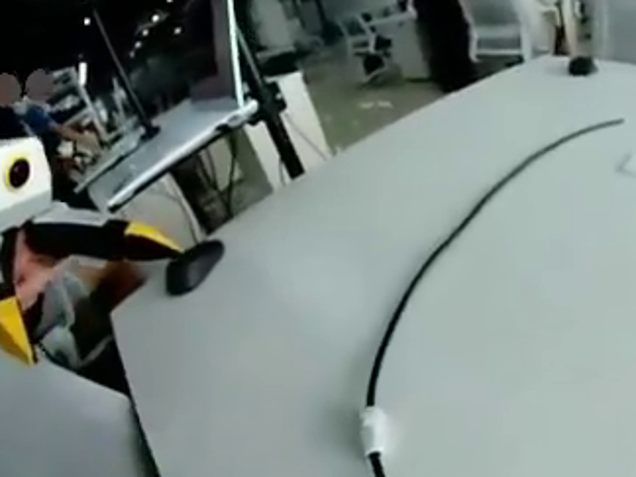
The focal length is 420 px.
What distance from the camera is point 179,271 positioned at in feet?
1.67

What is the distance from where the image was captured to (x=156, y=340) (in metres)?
0.45

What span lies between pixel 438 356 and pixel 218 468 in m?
0.19

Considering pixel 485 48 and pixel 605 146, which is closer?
pixel 605 146

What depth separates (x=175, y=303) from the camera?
50.6 cm

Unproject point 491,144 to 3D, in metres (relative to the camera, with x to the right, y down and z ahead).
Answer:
(0.248, -0.145, 0.562)

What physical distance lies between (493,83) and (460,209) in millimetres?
553

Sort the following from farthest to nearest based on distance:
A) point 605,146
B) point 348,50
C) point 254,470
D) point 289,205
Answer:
1. point 348,50
2. point 289,205
3. point 605,146
4. point 254,470

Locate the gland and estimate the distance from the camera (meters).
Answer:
[373,434], 0.243 meters

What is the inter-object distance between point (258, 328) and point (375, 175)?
299mm

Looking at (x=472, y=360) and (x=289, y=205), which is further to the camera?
(x=289, y=205)

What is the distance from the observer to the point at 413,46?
3.62 meters

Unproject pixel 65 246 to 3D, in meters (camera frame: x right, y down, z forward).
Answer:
(-0.198, -0.001, 0.283)

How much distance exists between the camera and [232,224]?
639 mm

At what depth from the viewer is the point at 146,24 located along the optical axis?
4.17 meters

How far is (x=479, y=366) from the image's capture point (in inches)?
10.48

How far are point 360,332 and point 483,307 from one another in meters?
0.10

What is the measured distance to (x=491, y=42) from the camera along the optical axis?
229.5cm
